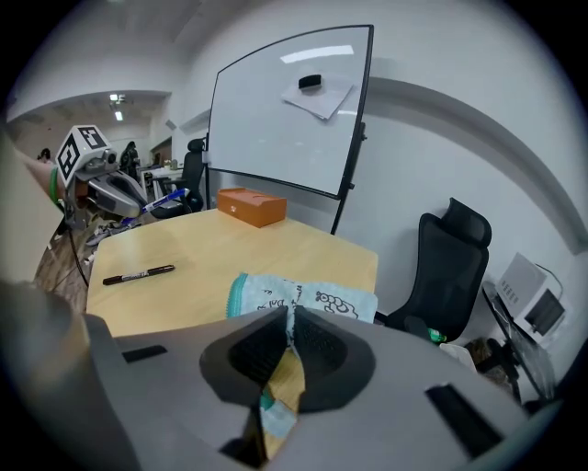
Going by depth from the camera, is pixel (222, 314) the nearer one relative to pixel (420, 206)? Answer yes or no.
Yes

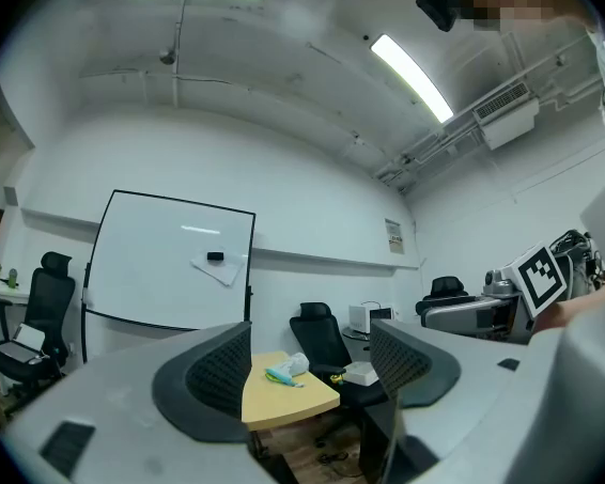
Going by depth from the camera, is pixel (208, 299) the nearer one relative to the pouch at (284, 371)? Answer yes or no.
No

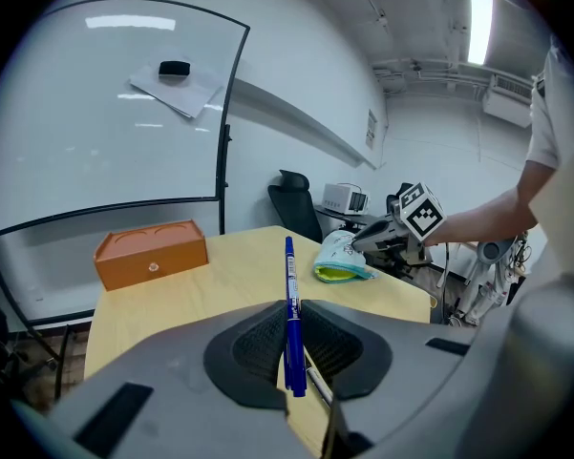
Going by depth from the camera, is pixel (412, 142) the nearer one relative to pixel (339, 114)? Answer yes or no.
No

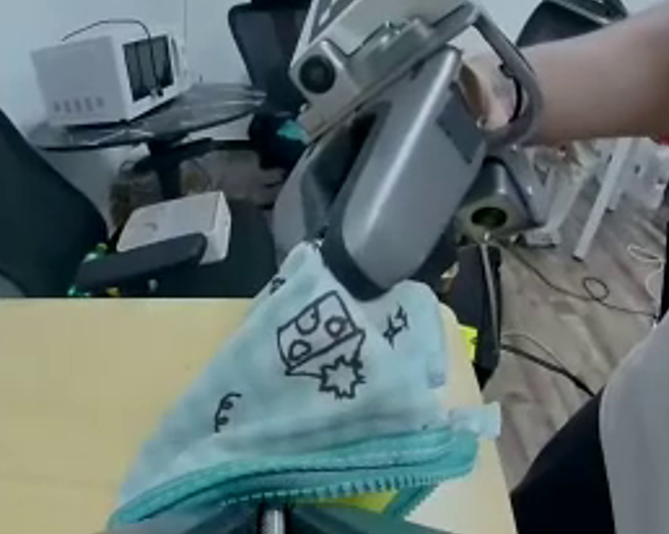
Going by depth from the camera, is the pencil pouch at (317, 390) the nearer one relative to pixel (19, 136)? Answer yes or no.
Yes

